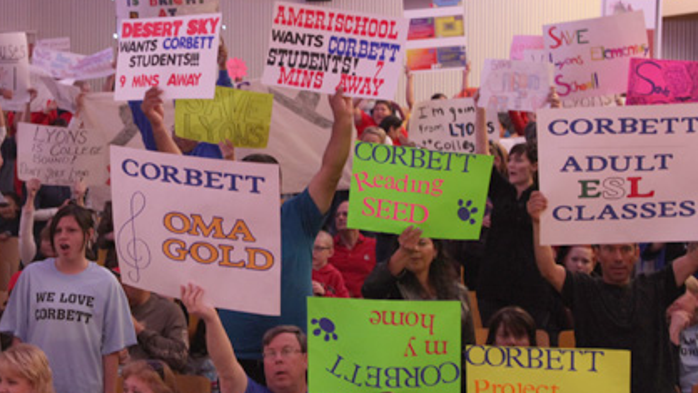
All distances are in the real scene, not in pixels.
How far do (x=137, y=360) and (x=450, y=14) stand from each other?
7073 millimetres

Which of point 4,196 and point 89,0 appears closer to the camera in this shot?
point 4,196

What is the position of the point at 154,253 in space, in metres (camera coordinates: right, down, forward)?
(-0.72, 0.21, 4.26)

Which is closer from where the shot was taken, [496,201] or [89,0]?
[496,201]

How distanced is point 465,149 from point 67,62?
458 cm

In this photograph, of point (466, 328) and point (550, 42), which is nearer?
point (466, 328)

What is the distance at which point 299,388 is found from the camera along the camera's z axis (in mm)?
4608

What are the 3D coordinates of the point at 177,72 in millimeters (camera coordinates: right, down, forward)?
(-843, -608, 5679)

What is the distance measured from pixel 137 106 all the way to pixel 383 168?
7.12 feet

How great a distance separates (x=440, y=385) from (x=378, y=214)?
2.40 ft

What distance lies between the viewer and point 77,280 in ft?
17.2

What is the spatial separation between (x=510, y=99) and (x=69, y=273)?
185 inches

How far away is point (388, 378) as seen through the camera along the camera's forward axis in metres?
4.35

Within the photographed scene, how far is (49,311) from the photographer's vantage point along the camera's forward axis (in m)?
5.18

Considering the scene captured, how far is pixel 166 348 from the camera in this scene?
568 centimetres

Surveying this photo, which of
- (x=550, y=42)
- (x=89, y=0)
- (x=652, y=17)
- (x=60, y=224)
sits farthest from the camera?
(x=89, y=0)

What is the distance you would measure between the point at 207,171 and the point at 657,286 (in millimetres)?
1940

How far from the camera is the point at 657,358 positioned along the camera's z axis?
4757mm

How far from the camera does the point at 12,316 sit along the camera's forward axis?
207 inches

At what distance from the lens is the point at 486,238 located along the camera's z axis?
632cm

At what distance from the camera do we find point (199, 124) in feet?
20.4

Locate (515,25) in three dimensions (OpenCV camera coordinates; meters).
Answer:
(2.67, -2.74, 18.58)

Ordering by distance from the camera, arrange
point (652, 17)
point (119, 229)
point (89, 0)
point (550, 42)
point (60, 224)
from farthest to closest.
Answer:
point (89, 0)
point (652, 17)
point (550, 42)
point (60, 224)
point (119, 229)
